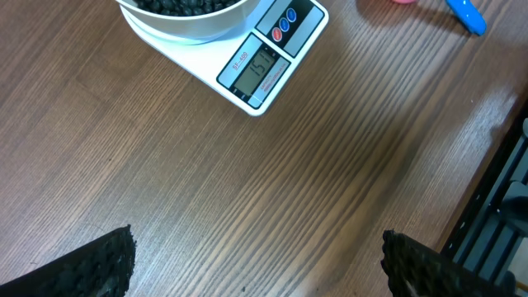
fingertip centering move for the bowl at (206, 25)	1.8 inches to the left; 2.6 inches up.
the scale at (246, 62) L/R of the jaws	Left.
the scale distance along gripper axis	8.9 inches.
wrist frame vert delta from the gripper axis to the scale	1.2 inches up.
the bowl depth estimate	8.3 inches.
